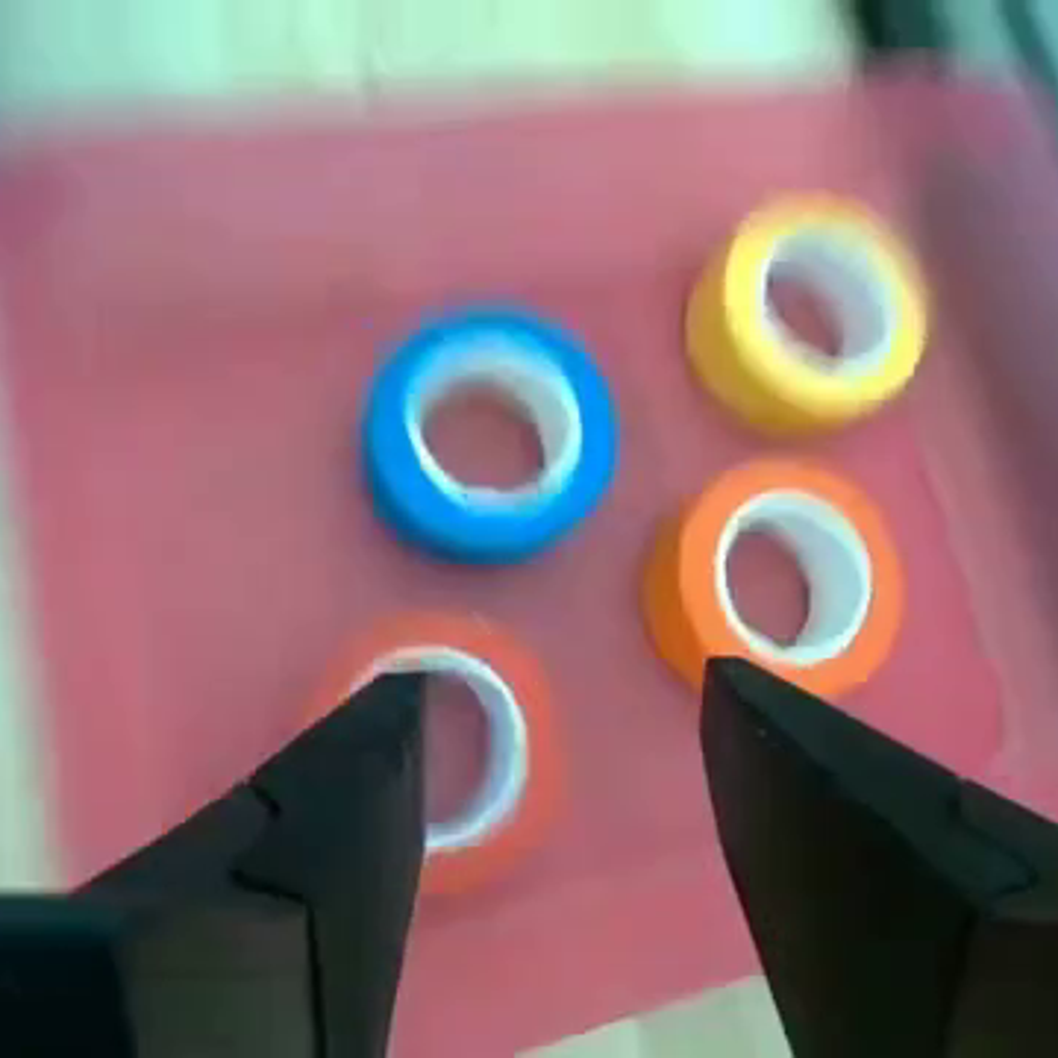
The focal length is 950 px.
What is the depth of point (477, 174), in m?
0.26
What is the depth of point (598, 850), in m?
0.23
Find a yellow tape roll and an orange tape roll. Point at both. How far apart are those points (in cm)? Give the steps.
Yellow tape roll: at (815, 239), depth ≈ 25.5 cm
Orange tape roll: at (777, 498), depth ≈ 23.8 cm
Gap across the image ≈ 7.2 cm
Depth gap = 25.5 − 23.8 = 1.7 cm
Straight-line distance = √(gap across the image² + depth gap²) = √(7.2² + 1.7²) = 7.4 cm
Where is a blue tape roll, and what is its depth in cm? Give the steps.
Pixel: (504, 351)
Edge pixels: (490, 310), (490, 562)
Size in pixels = 562 − 310 = 252 px
True size ≈ 6.2 cm
Depth = focal length × true size ÷ size in pixels = 950 × 6.2 ÷ 252 = 23.4 cm
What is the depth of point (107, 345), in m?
0.24
